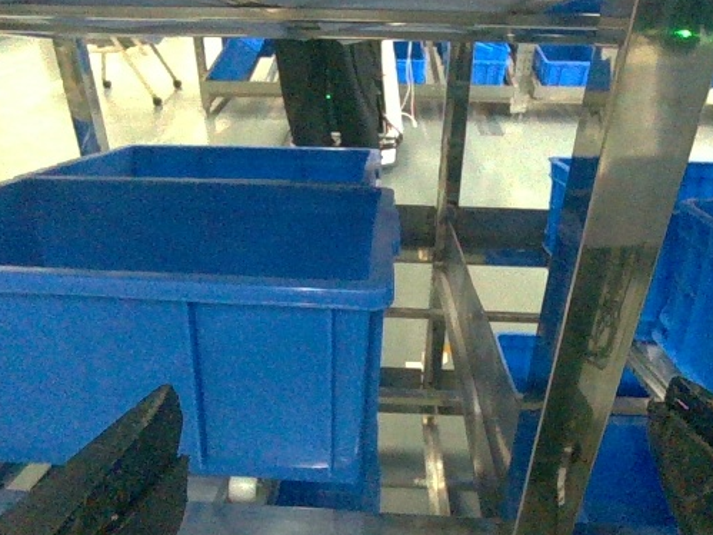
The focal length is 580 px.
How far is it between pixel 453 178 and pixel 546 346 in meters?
0.732

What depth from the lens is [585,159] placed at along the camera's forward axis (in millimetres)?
256

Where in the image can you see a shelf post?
(615,263)

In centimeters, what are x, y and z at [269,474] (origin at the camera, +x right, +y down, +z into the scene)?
(-6.7, 16.0, 44.9)

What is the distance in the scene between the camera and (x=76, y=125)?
1005 mm

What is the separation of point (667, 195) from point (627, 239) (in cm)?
2.5

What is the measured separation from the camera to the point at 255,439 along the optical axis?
441 mm

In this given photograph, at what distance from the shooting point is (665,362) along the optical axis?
2.073ft

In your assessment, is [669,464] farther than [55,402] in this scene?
No

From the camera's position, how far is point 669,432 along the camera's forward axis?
0.096 metres

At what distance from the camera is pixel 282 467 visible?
44.6 centimetres

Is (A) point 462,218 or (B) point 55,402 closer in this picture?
(B) point 55,402

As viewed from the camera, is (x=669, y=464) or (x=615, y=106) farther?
(x=615, y=106)

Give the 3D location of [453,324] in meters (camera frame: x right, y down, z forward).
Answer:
(0.135, 0.079, 0.802)

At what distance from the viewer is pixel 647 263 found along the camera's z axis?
0.261 metres

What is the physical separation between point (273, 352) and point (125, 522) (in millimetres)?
329

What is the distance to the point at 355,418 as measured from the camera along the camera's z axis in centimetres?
42.9

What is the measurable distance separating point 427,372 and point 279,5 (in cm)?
91.2
